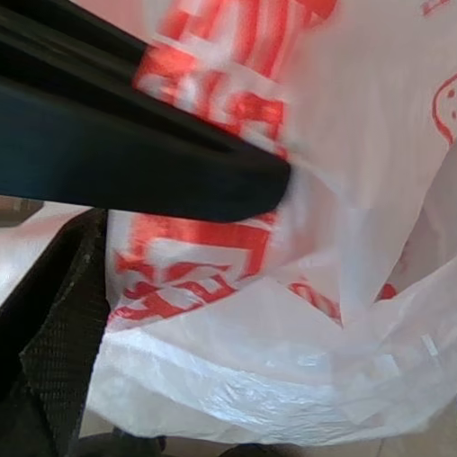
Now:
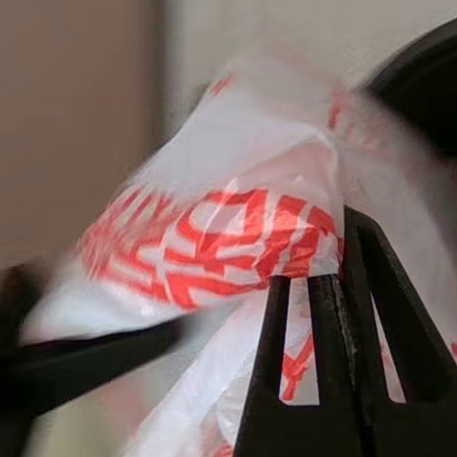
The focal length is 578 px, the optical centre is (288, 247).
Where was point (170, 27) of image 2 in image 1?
out of view
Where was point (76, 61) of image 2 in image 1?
out of view
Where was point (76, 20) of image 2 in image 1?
out of view
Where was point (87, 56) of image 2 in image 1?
out of view
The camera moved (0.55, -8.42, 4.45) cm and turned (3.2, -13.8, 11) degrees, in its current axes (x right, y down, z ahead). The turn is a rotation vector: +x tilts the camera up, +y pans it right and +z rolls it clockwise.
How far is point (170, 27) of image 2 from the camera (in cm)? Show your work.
In image 1: out of view, so can't triangulate
Depth ≈ 77.1 cm
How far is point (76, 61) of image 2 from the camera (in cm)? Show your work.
In image 1: out of view, so can't triangulate
Depth ≈ 71.2 cm
